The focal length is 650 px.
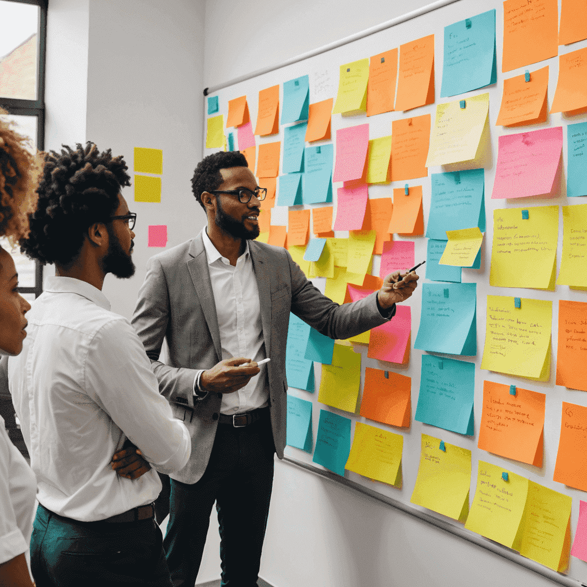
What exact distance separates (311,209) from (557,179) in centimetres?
100

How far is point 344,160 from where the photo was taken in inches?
86.4

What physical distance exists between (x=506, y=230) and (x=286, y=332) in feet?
2.67

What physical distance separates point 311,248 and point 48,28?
188cm

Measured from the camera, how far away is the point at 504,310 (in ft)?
5.59

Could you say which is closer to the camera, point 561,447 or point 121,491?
point 121,491

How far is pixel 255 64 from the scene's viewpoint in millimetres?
2746

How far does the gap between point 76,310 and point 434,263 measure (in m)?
1.05

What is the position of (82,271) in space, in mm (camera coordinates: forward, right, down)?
(1344, -435, -46)

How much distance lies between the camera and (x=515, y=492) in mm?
1678

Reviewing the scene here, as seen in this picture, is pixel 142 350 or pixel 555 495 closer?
pixel 142 350

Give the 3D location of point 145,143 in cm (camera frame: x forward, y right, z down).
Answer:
(305, -69, -70)

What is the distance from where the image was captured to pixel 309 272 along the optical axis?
2.40 metres

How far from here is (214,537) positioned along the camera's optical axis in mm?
3016

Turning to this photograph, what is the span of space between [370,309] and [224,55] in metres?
1.64

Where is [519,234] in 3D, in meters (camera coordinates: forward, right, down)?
(1.65, 0.57, -0.15)

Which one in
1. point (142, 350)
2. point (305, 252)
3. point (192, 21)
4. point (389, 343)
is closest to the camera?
point (142, 350)

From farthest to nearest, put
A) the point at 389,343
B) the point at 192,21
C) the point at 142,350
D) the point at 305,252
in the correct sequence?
the point at 192,21 > the point at 305,252 > the point at 389,343 > the point at 142,350

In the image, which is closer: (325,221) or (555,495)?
(555,495)

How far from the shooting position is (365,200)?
2127 millimetres

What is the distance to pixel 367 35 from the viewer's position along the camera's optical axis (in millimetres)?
2125

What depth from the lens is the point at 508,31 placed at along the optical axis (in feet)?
5.49

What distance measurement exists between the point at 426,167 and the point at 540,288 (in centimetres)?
52
